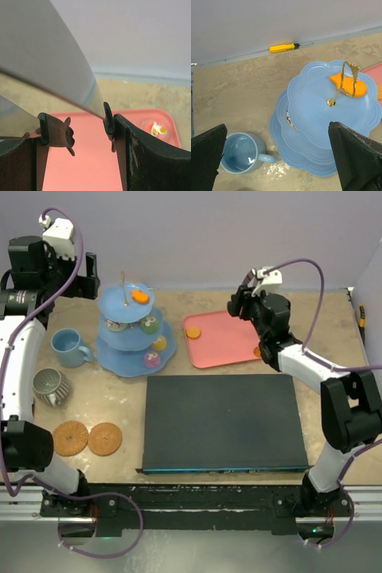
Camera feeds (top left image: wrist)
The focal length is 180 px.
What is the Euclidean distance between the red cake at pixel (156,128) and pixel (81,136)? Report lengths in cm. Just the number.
14.7
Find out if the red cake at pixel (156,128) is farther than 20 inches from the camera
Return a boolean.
False
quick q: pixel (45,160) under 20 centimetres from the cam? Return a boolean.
True
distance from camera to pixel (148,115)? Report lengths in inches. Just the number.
14.8
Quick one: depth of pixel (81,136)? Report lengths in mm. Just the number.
363
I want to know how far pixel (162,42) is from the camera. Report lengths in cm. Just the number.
37.7
